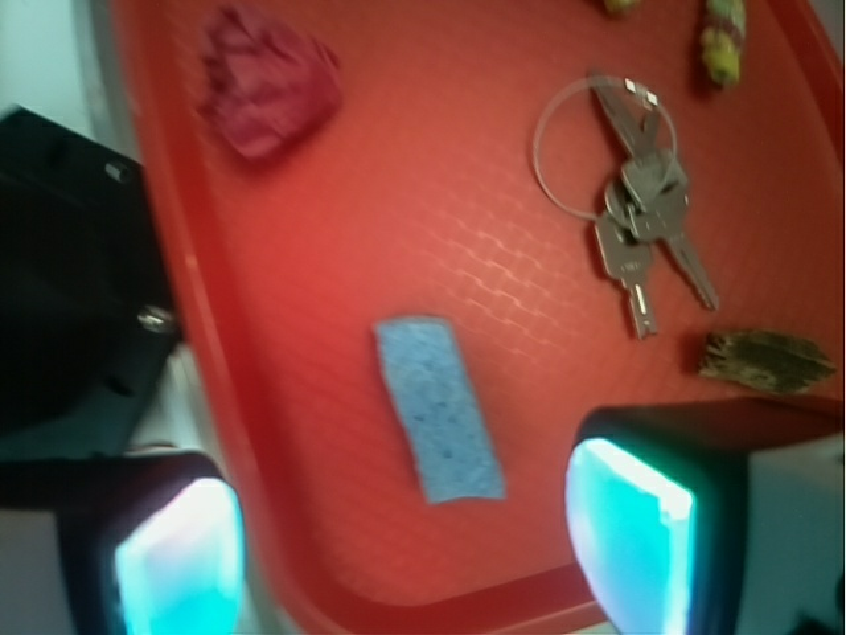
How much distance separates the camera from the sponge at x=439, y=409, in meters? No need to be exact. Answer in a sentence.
Along the camera's viewing axis, the sponge at x=439, y=409 is 0.15 meters out.
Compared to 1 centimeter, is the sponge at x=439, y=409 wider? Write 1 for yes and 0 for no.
1
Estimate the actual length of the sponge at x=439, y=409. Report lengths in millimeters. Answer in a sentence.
The length of the sponge at x=439, y=409 is about 67 millimeters.
